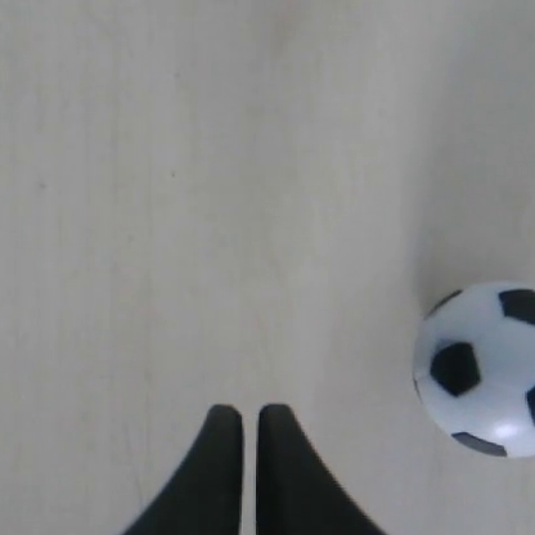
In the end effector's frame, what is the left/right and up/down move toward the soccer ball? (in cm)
4.5 to the right / 1.9 up
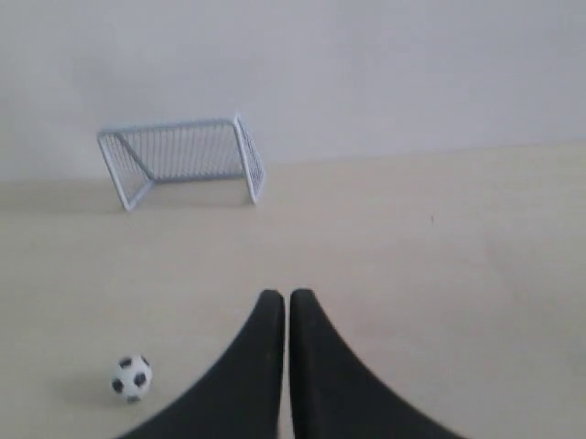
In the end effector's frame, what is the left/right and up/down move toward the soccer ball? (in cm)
12.6 to the left / 19.0 down
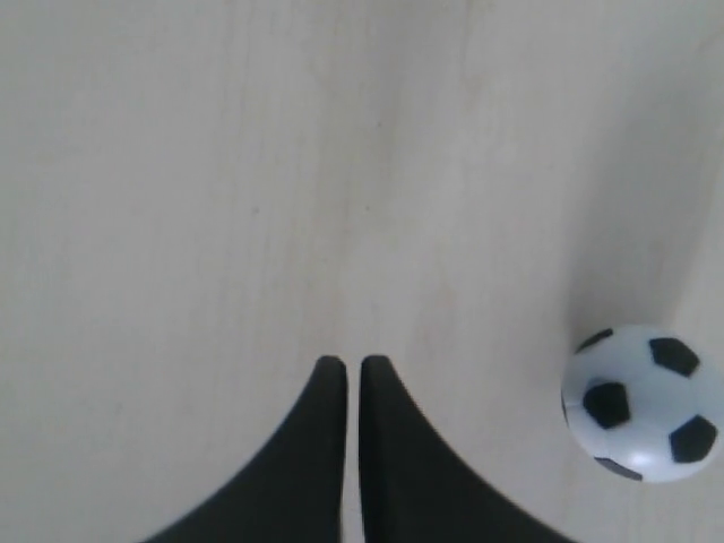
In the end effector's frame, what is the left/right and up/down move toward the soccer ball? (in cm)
5.9 to the right / 0.3 up
